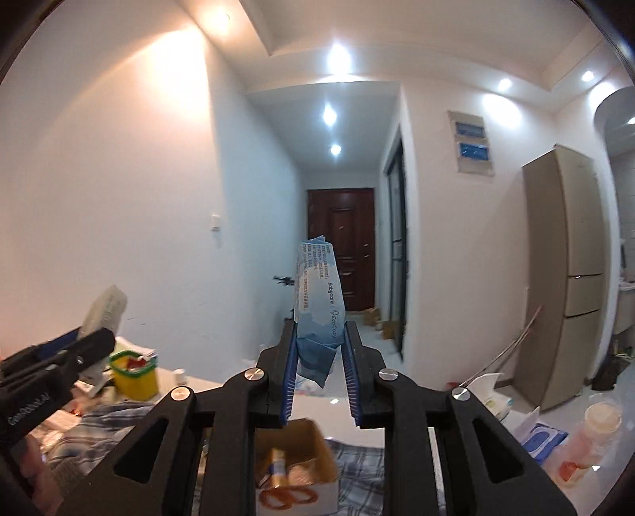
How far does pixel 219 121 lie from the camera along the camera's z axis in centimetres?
129.6

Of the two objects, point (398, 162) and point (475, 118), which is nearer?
point (475, 118)

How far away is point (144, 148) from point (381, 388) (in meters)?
1.135

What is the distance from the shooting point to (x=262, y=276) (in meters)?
2.213

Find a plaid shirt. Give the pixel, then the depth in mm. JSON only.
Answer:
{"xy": [357, 460], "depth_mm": 314}

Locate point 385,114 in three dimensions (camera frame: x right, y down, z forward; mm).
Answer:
(660, -1449, 1954)

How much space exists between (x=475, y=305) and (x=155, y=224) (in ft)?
6.278

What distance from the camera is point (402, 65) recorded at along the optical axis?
1277mm

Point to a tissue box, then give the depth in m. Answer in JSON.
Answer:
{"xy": [492, 393], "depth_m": 0.344}

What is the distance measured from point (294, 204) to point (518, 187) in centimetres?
280.0

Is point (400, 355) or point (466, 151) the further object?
point (400, 355)

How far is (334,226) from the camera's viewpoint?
13.762 feet

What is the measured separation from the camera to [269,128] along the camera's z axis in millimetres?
2237

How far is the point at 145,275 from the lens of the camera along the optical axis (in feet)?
2.737

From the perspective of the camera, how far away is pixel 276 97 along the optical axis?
5.571ft

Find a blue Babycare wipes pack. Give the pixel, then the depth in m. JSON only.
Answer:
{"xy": [317, 302], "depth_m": 0.118}

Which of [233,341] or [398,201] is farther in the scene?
[398,201]

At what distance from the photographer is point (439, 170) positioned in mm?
1404

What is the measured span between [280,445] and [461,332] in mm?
1547

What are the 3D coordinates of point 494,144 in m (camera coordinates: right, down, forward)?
(1.339, -0.907, 1.305)
